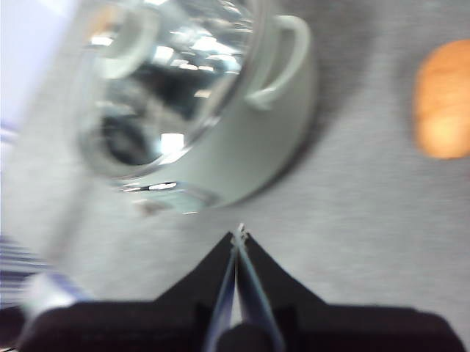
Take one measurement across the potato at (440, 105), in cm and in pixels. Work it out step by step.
True size ~ 8.9 cm
Opposite edges: (440, 46), (440, 158)
Size in pixels = 158 - 46 = 112 px
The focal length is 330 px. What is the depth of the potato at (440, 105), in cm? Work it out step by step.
Depth = focal length * true size / size in pixels = 330 * 8.9 / 112 = 26.2 cm
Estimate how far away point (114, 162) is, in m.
0.329
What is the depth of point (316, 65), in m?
0.381
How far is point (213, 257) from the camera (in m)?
0.104
